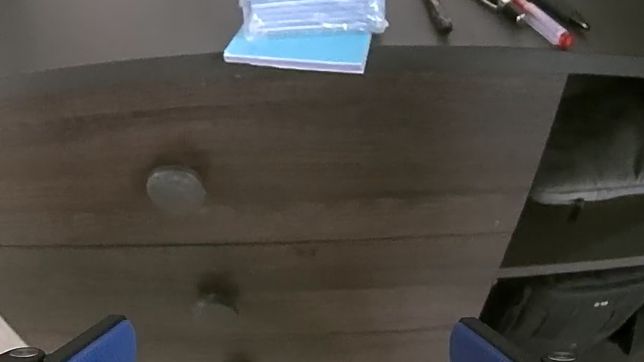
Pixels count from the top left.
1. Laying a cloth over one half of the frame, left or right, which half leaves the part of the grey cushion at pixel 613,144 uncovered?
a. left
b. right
a
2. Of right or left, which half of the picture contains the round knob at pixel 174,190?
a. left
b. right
a
